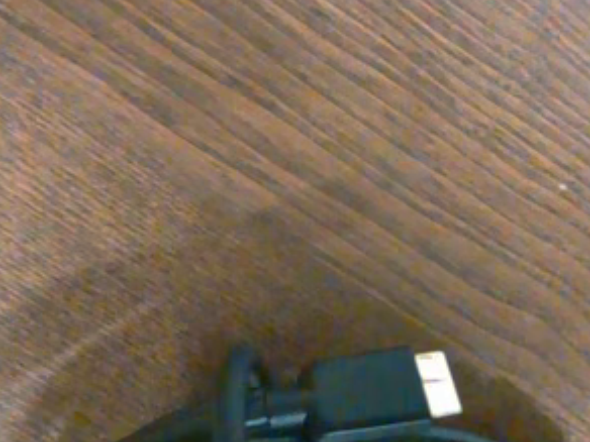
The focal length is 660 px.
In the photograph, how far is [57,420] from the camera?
0.142 metres

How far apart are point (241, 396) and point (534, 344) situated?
85mm

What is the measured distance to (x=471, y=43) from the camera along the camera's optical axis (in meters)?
0.168

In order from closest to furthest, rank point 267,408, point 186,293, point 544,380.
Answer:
point 267,408, point 186,293, point 544,380

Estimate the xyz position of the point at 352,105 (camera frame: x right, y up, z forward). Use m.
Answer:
(0.013, 0.027, 0.160)

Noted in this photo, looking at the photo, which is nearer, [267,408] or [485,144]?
[267,408]

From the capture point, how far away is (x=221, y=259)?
15.2 cm

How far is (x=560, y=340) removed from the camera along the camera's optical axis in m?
0.174

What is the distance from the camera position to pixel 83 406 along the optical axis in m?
0.144

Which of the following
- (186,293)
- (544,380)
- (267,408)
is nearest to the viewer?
(267,408)

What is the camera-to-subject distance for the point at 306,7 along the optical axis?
15.7cm

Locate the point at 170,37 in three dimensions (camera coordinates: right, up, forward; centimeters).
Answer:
(-2.8, 4.1, 14.9)

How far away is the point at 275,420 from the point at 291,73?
79 millimetres

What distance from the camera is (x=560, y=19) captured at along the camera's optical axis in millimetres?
174

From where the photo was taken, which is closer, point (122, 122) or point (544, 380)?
point (122, 122)

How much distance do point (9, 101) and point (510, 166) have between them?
12.0 cm

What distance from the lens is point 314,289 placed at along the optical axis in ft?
0.517

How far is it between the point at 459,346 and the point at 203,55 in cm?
9.4

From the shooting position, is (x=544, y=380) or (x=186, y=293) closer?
(x=186, y=293)

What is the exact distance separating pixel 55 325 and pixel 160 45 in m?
0.067

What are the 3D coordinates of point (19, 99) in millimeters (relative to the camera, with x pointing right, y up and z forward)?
(-60, 26, 140)

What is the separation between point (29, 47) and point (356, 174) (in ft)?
0.261

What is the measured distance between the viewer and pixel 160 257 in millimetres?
148
